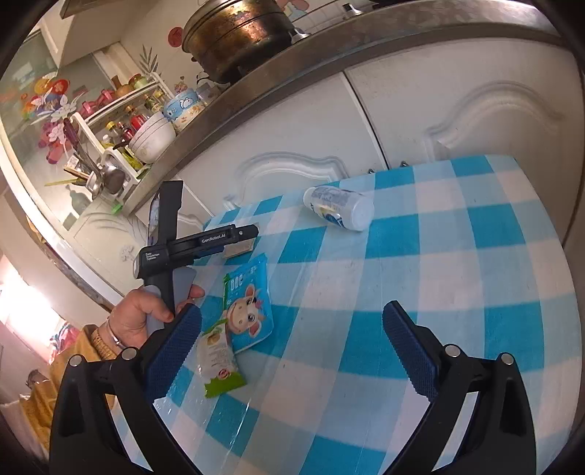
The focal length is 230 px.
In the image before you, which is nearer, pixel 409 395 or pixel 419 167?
pixel 409 395

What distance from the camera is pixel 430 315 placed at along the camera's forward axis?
0.475 feet

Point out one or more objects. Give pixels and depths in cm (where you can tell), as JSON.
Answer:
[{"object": "table", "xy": [456, 292], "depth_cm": 14.2}, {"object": "steel-edged counter", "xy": [292, 73], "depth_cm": 21.4}, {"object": "glass panel", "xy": [40, 95]}, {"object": "big tarnished pot", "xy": [238, 33]}, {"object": "snack wrappers", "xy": [246, 311], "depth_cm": 22.9}]

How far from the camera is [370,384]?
13.4 centimetres

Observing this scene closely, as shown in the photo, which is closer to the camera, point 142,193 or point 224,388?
point 224,388

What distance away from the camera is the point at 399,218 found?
22.6cm

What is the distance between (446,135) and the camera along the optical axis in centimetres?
22.7

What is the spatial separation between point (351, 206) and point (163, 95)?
86.9 centimetres

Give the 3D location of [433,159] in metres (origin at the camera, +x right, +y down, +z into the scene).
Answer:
(0.200, -0.117, 0.263)

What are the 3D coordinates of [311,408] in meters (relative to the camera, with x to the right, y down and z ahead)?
(0.014, 0.132, 0.141)

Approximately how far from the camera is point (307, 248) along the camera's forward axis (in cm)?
27.4

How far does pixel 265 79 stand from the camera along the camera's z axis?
22.7cm

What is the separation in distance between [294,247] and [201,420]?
0.243m

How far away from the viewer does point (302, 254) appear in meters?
0.270

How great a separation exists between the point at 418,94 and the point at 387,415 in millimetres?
330

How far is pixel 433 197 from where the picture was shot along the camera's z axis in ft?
0.714

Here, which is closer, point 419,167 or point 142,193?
point 419,167

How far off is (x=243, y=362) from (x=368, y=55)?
369mm
